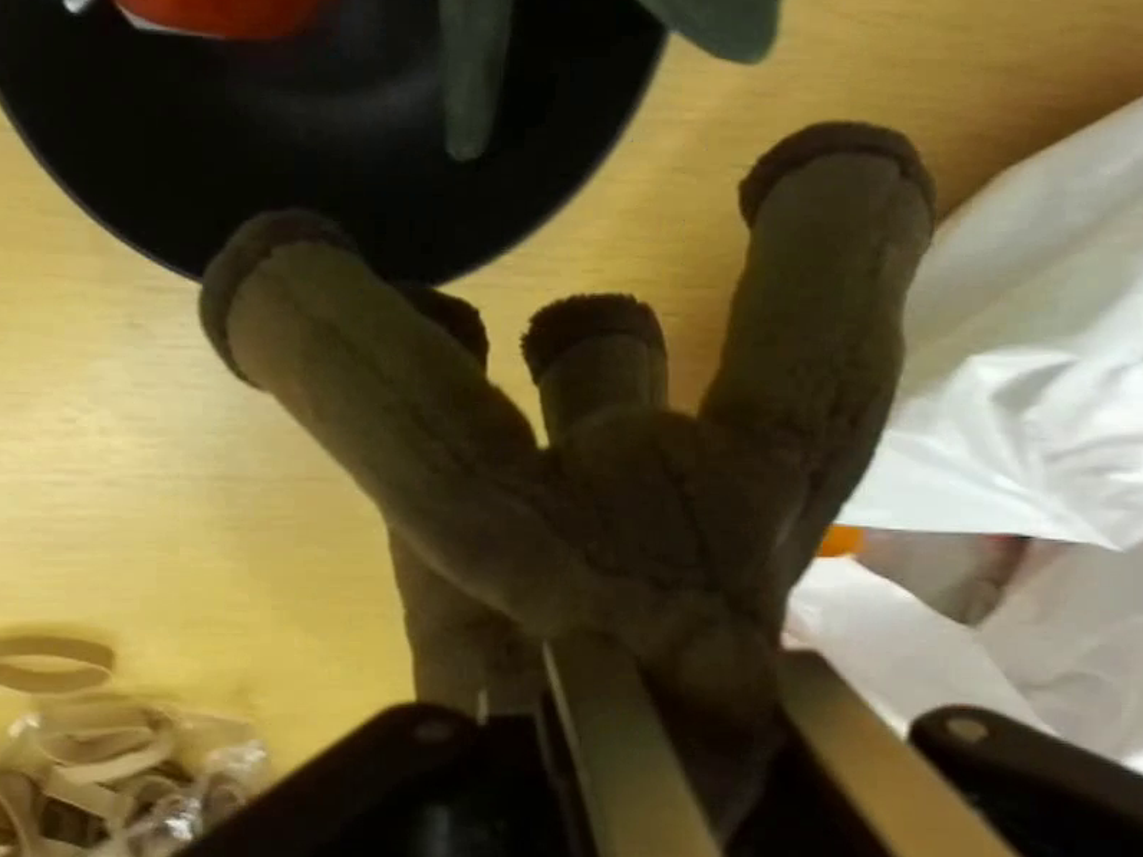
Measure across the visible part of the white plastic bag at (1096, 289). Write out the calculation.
True span ≈ 12.7 cm
Edge pixels: (1096, 124), (1096, 543)
Span in the image = 543 - 124 = 419 px
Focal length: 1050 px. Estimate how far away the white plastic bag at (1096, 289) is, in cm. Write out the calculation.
Depth = focal length · true span / span in the image = 1050 · 12.7 / 419 = 31.8 cm
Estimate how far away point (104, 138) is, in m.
0.29
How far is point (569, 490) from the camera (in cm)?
13.2
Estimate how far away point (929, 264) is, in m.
0.34
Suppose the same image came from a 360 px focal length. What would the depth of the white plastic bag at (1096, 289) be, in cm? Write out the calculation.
Depth = focal length · true span / span in the image = 360 · 12.7 / 419 = 10.9 cm
